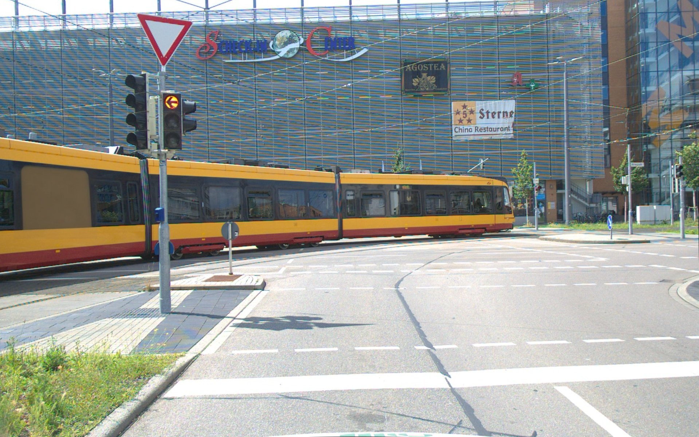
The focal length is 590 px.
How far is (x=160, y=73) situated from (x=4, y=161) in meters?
7.15

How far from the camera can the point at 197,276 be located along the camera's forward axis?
542 inches

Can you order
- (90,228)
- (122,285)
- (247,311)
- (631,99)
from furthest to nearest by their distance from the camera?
1. (631,99)
2. (90,228)
3. (122,285)
4. (247,311)

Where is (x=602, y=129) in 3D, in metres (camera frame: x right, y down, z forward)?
(27.04, -8.85, 64.19)

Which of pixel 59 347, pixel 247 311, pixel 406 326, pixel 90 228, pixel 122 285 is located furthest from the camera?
pixel 90 228

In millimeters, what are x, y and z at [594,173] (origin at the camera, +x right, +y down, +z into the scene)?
(26127, -4306, 64245)

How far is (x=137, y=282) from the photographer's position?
13444 millimetres

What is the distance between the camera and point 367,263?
55.3ft

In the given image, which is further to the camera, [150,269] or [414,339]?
[150,269]

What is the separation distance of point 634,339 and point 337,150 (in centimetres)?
5845

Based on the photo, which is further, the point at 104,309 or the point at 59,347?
the point at 104,309

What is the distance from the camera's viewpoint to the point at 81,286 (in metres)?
12.6

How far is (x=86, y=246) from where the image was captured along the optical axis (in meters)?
16.4

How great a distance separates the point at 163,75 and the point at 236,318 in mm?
3671

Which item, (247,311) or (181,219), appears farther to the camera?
(181,219)

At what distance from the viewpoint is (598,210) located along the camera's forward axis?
216 ft

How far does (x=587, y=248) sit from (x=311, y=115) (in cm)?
4655

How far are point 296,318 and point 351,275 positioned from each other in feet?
18.5

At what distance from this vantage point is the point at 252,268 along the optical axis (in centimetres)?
1614

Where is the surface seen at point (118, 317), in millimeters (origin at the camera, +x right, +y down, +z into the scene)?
(-3464, 1431, 8616)

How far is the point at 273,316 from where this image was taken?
8656 mm

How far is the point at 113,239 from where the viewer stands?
57.5ft

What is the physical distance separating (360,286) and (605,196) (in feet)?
215
